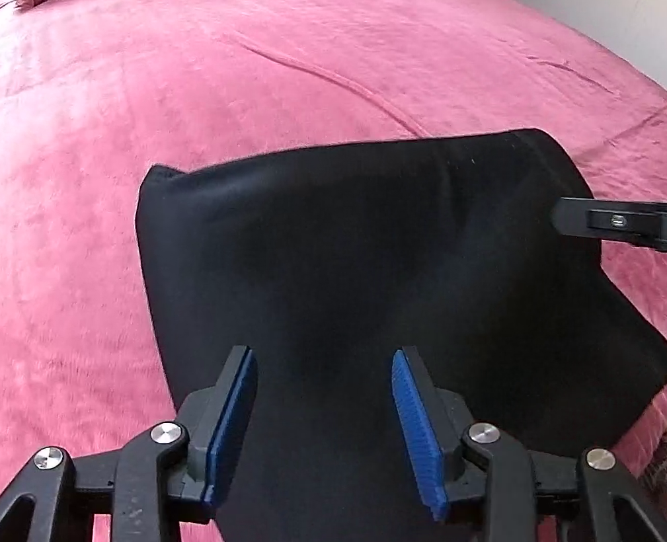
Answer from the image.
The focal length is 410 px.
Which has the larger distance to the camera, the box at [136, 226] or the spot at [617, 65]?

no box in this image

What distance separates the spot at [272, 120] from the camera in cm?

about 35.7 cm

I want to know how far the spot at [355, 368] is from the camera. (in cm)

about 17.1 cm

